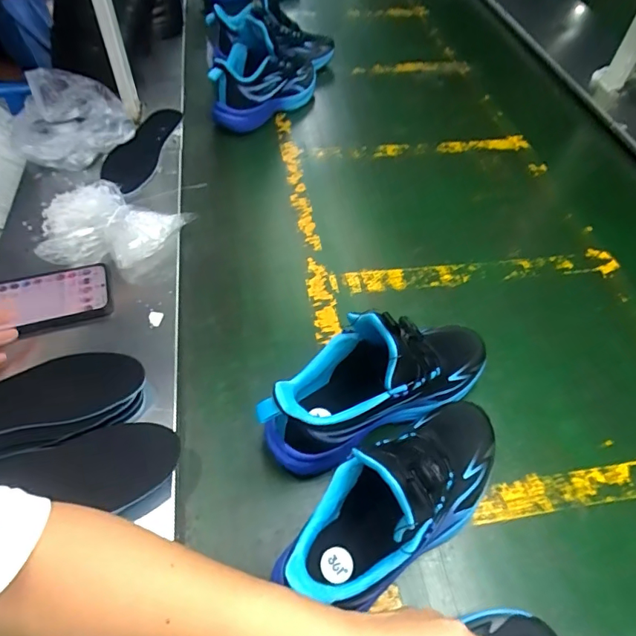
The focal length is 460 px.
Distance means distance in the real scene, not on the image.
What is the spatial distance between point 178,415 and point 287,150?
53.4 cm

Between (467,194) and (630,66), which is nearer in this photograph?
(467,194)

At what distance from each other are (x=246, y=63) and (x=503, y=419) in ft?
2.535

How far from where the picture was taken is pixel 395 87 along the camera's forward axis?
978mm

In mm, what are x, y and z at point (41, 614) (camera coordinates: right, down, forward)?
(-138, 148, 229)

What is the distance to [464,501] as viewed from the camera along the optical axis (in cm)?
42.2

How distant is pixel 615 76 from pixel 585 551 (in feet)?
3.196

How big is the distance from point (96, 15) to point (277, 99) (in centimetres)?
34.1

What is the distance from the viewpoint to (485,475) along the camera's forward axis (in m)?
0.440

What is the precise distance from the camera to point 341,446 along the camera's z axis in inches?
17.63

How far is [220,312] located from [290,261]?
125 mm

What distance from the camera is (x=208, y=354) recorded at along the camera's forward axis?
56.1cm

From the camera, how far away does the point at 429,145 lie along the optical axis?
2.808ft

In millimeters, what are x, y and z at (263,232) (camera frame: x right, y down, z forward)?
(-82, -127, 691)

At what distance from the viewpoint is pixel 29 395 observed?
47.0cm

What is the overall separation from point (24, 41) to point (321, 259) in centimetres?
105.2

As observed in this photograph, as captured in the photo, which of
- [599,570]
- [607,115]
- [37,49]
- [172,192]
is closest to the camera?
[599,570]

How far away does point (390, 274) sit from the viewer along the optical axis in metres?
0.646

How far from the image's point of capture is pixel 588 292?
65.2 cm

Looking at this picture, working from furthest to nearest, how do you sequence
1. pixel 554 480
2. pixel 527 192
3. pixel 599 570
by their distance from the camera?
pixel 527 192 > pixel 554 480 > pixel 599 570

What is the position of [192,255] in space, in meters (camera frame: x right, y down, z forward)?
(-0.174, -0.087, 0.639)

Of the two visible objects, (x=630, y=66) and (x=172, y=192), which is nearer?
(x=172, y=192)

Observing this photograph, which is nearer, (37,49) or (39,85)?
(39,85)
